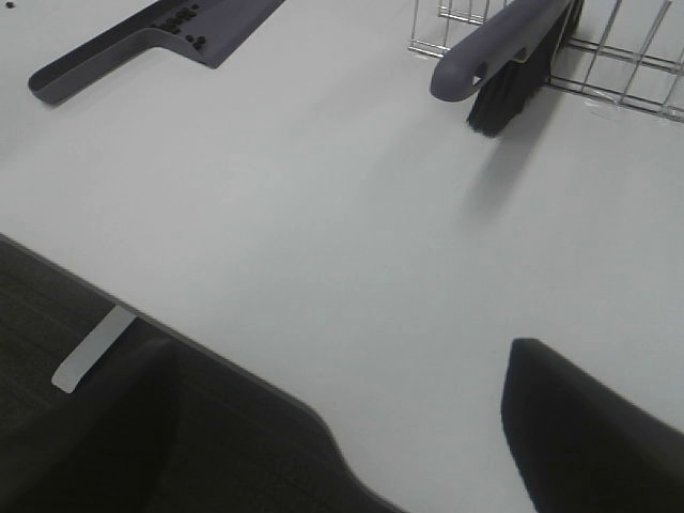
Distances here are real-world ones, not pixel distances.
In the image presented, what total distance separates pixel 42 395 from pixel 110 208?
0.970 meters

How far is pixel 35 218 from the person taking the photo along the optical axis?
0.448m

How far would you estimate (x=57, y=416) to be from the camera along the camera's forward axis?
0.084m

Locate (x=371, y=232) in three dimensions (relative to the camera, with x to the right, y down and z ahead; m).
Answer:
(0.023, -0.004, 0.433)

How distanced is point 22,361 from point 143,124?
3.306 feet

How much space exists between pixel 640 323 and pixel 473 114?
23.2 cm

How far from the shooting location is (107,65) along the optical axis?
57.0 cm

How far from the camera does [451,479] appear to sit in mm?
320

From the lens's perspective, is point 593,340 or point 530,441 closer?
point 530,441

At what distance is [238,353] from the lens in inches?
14.59

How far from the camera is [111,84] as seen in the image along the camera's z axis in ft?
1.823

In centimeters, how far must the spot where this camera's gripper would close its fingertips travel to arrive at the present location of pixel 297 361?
25.3

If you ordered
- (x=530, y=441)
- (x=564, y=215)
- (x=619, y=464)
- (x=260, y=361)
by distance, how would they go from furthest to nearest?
(x=564, y=215), (x=260, y=361), (x=530, y=441), (x=619, y=464)

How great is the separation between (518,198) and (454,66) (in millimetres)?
158

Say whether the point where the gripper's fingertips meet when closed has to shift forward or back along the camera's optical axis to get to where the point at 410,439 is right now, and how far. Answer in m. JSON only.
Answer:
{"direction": "forward", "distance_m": 0.214}

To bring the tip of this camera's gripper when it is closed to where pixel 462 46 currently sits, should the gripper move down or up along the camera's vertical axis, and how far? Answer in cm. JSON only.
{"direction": "up", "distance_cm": 15.7}

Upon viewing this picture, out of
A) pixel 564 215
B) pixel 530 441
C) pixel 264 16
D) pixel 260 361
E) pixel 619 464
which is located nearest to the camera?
pixel 619 464

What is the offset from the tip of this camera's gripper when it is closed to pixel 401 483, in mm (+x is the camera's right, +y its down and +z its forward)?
(35, 114, 199)

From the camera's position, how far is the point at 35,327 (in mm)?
1313

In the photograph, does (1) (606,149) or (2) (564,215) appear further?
(1) (606,149)

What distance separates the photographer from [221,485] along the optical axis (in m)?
1.056

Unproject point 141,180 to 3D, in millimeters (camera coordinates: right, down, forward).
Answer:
(-177, -51, 473)

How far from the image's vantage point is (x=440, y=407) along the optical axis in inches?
13.60

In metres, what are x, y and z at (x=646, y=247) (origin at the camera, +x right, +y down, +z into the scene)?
(0.237, 0.008, 0.421)

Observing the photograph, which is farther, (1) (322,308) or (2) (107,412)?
(1) (322,308)

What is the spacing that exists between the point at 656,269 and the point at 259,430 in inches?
35.14

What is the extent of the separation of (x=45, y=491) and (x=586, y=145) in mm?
512
